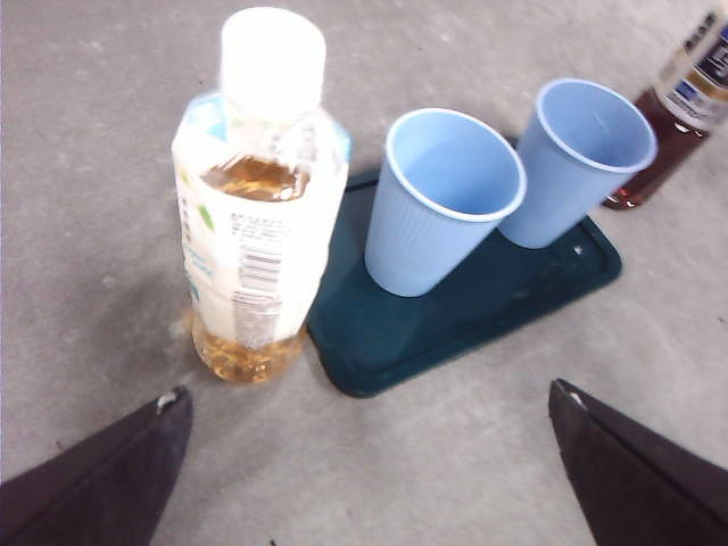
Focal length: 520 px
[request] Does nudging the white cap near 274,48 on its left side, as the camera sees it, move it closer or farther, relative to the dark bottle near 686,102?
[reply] closer
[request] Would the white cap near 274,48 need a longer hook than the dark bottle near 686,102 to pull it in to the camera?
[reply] no
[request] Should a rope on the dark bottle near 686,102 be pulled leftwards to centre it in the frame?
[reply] yes
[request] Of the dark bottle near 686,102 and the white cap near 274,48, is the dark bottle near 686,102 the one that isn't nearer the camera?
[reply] yes
